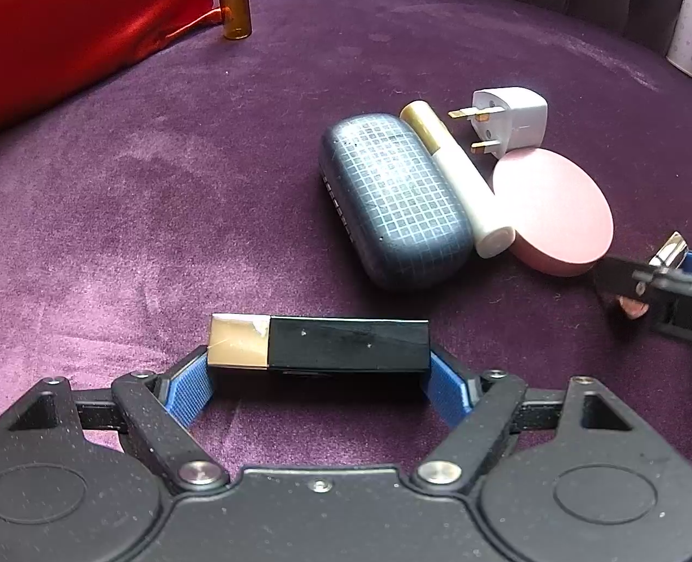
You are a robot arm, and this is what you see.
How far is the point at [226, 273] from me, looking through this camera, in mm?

approx. 170 mm

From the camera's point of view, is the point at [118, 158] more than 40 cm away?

no

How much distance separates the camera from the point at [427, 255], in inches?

approx. 6.0 in

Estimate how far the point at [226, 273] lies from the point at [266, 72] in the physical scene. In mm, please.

approx. 146 mm

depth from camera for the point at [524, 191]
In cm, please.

approx. 18.6 cm

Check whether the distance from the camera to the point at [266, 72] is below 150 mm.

no

